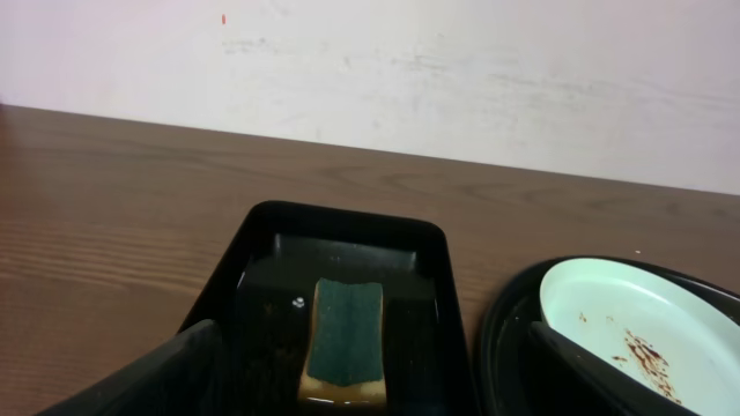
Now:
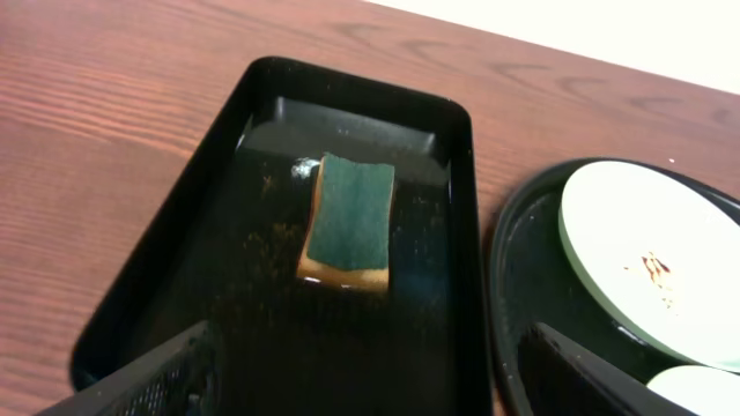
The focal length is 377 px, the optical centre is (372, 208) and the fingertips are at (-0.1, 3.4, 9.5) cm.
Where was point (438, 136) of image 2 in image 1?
[419, 254]
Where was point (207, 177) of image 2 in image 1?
[213, 311]
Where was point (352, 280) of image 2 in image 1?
[351, 395]
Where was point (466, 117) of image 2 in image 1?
[441, 234]
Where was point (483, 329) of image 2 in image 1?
out of view
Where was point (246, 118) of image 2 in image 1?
[248, 255]
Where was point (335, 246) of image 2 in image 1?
[333, 363]
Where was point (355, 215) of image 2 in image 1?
[349, 332]
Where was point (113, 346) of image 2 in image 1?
out of view
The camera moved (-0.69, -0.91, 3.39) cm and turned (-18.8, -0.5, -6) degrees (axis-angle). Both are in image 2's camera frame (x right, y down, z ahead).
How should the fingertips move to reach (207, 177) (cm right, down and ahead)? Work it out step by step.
Match in image 1: (213, 311)
Lens distortion: small
Without the rotation = (213, 311) rotated by (18.8, 0.5, 6) degrees = (218, 169)
Shift in x = 218 - 207 = 11 px
Pixels from centre = 218 - 372 = -154 px
Depth = (focal length × move right - pixels from centre × move ahead) / shift = (377 × (-0.69) - (-154) × 3.39) / 11 = (-260.13 - (-522.06)) / 11 = 261.93 / 11 = 23.8 cm
Right of the camera = (x - centre x) × depth / focal length = (207 - 372) × 23.8 / 377 = -10.4 cm
Down from the camera = (y - centre y) × depth / focal length = (177 - 208) × 23.8 / 377 = -2.0 cm
Offset = (right, down, depth) - fingertips = (-10.4, -2.0, 23.8) - (-0.1, 3.4, 9.5) = (-10.3, -5.4, 14.3) cm
Between the fingers? no
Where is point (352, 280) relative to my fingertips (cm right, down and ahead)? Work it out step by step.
Match in image 1: (351, 395)
Lens distortion: small
Without the rotation = (351, 395) rotated by (18.8, 0.5, 6) degrees = (345, 256)
Shift in y = 256 - 280 = -24 px
Pixels from centre = 256 - 208 = 48 px
Depth = (focal length × move down - pixels from centre × move ahead) / shift = (377 × (-0.91) - 48 × 3.39) / (-24) = (-343.07 - 162.72) / (-24) = -505.79 / (-24) = 21.1 cm
Right of the camera = (x - centre x) × depth / focal length = (352 - 372) × 21.1 / 377 = -1.1 cm
Down from the camera = (y - centre y) × depth / focal length = (280 - 208) × 21.1 / 377 = 4.0 cm
Offset = (right, down, depth) - fingertips = (-1.1, 4.0, 21.1) - (-0.1, 3.4, 9.5) = (-1.0, 0.6, 11.6) cm
Between the fingers? no
